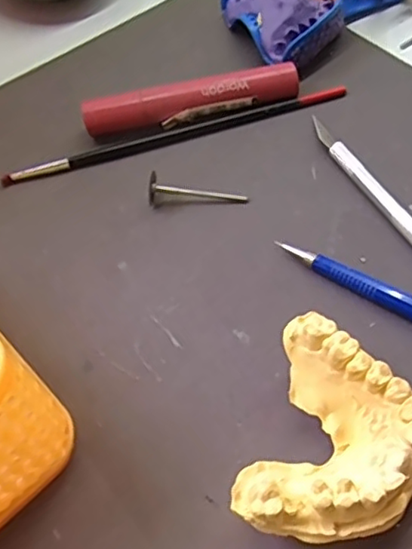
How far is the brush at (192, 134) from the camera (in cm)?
29.6
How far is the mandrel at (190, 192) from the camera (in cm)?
26.7
